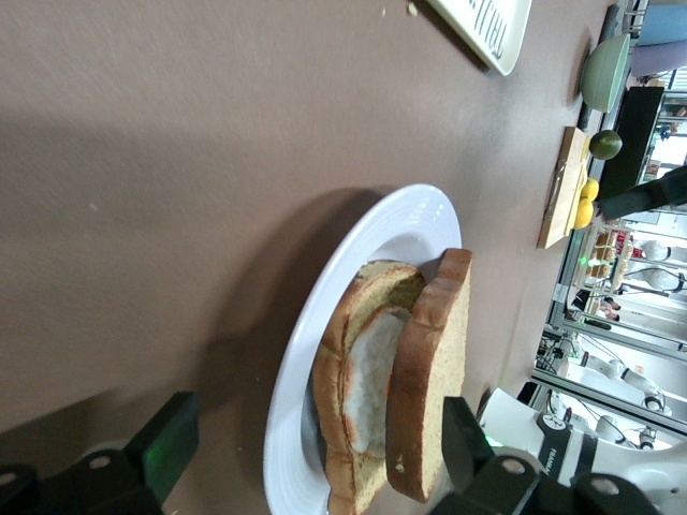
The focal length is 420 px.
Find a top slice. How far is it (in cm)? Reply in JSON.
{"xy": [435, 366], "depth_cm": 21.3}
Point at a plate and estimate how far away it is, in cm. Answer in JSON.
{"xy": [354, 259], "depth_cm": 20.4}
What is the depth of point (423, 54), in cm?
26.8
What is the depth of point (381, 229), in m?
0.218
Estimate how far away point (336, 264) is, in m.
0.186
